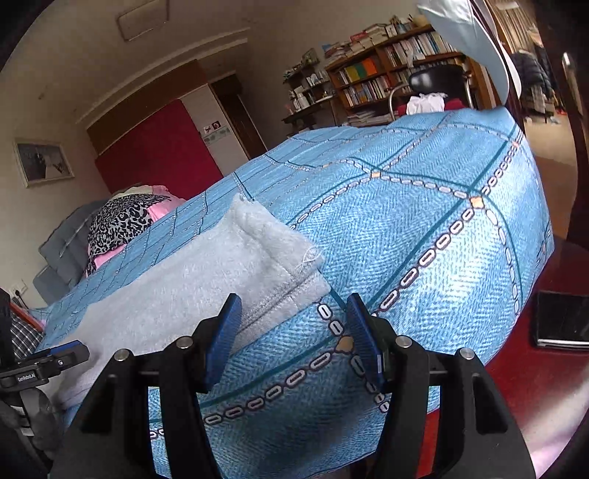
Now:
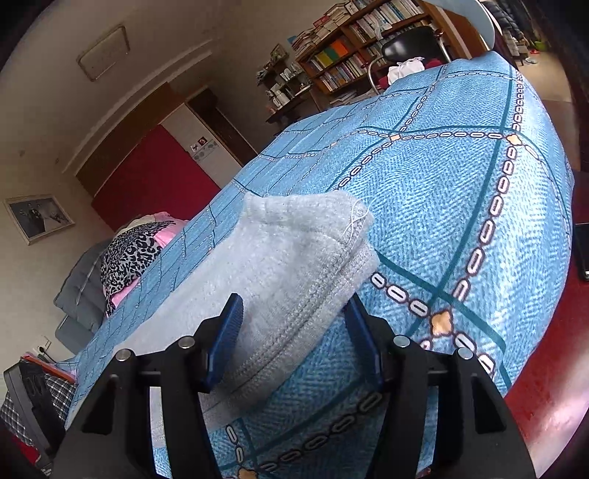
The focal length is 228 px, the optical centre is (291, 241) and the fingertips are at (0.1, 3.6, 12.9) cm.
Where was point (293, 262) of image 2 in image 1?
[255, 275]
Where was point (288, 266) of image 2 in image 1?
[251, 277]
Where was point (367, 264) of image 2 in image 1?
[310, 287]
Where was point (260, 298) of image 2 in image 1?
[222, 292]
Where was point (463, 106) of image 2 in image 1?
[446, 158]
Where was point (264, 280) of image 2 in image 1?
[228, 279]
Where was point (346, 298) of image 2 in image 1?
[286, 311]
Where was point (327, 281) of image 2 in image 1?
[274, 299]
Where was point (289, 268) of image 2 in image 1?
[250, 279]
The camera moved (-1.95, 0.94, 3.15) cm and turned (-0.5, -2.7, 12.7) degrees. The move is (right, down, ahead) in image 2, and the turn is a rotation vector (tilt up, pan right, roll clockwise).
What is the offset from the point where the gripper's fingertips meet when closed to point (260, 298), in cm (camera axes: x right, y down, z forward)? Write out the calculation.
Same point in image 1: (222, 292)
Lens distortion: too large to triangulate
Estimated depth: about 13.6 cm
Right of the camera = (x - centre x) * depth / focal length = (260 - 291) * 13.6 / 228 = -1.8 cm
Down from the camera = (y - centre y) * depth / focal length = (298 - 241) * 13.6 / 228 = 3.4 cm
From the fingertips = (right, down, depth) - fingertips = (-1.8, 3.4, 13.6) - (0.1, 3.6, 12.9) = (-1.9, -0.2, 0.7) cm
Between the fingers? maybe
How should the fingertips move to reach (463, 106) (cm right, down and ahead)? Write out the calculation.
Same point in image 1: (446, 158)
Lens distortion: too large to triangulate
Estimated depth: about 13.8 cm
Right of the camera: about 16.1 cm
Down from the camera: about -12.7 cm
From the fingertips = (right, down, depth) - fingertips = (16.1, -12.7, 13.8) - (0.1, 3.6, 12.9) = (16.0, -16.3, 0.9) cm
Between the fingers? no
